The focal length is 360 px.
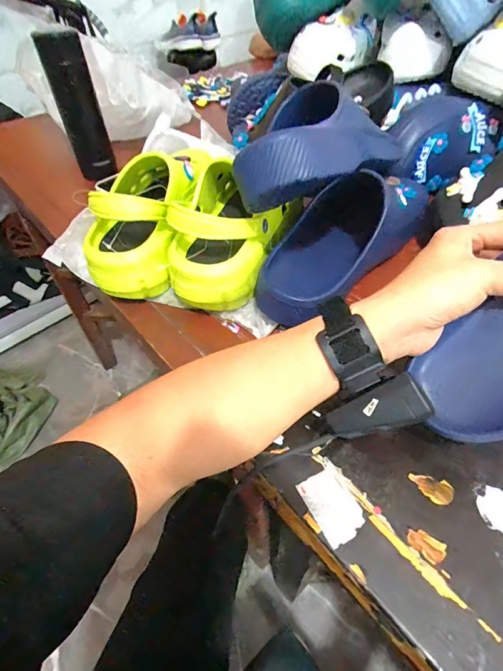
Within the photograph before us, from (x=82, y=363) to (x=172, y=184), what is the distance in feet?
3.871

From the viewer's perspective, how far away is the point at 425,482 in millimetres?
280

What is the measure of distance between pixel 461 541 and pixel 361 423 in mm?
107

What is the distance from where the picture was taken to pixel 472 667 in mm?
212

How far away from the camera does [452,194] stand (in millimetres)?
447

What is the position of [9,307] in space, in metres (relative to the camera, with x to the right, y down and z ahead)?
(-1.063, -0.122, 1.580)

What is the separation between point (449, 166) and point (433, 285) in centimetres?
38.9

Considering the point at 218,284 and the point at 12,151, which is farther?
the point at 12,151

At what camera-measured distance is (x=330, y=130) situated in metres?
0.328

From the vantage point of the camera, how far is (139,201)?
36.5cm

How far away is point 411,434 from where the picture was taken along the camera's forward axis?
306 mm

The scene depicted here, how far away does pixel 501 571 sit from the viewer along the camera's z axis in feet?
0.791

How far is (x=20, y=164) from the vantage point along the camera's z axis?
0.935 m

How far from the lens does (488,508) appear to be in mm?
265

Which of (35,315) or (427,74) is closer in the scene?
(427,74)

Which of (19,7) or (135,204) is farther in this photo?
(19,7)

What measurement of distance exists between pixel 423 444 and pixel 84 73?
2.282 ft

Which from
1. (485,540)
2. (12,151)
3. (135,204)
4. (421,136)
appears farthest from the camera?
(12,151)

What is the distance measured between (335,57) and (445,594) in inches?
27.27

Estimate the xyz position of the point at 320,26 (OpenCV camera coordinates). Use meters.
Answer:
(0.111, -0.495, 0.578)

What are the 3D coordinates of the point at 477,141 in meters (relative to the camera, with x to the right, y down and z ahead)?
(0.317, -0.272, 0.507)

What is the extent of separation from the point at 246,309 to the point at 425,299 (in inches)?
8.34

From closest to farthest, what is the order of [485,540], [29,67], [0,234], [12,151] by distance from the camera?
1. [485,540]
2. [29,67]
3. [12,151]
4. [0,234]
